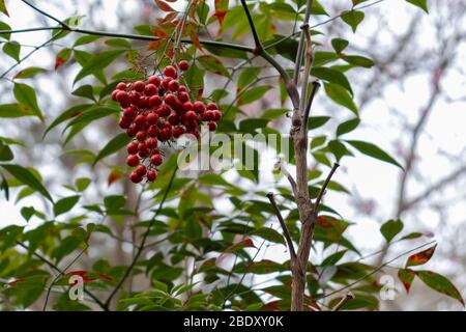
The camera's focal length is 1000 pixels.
Is the width of the drooping berry bunch at [159, 117] above 80 mm? (yes/no) Answer: Yes
How long is the leaf at [373, 151] at its longest point? Measure in mm. A rough figure will do. Leave out the unit. Answer: 75
The red-tinged leaf at [439, 284]: how long? Measure in mm. A rough figure will do. Leave out the unit. Answer: 63
